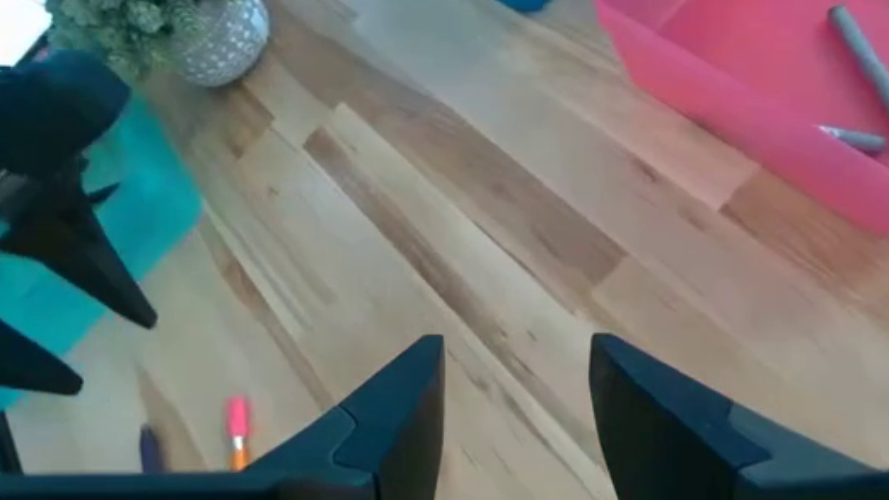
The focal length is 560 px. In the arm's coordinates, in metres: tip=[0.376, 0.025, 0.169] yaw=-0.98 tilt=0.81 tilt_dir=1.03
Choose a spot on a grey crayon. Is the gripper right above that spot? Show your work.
Grey crayon: at (876, 72)
Spot straight below the gripper: (646, 420)
Gap right in the image ≈ 0.124 m
Gap up in the image ≈ 0.158 m
Image right, in the arm's axes = (cos(yaw), sin(yaw)) = (cos(-0.98), sin(-0.98)) = (0.557, -0.830)
Image up, in the arm's axes = (-sin(yaw), cos(yaw)) = (0.830, 0.557)
Move = gap right × image right + gap up × image up = 0.124 × (0.557, -0.830) + 0.158 × (0.830, 0.557) = (0.200, -0.015) m
Target = tip + move = (0.376, 0.025) + (0.200, -0.015) = (0.576, 0.010) m
Length of the move = √(0.200² + (-0.015)²) = 0.201 m
Lined up (within 0.02 m)? 0.201 ≥ 0.02, so no
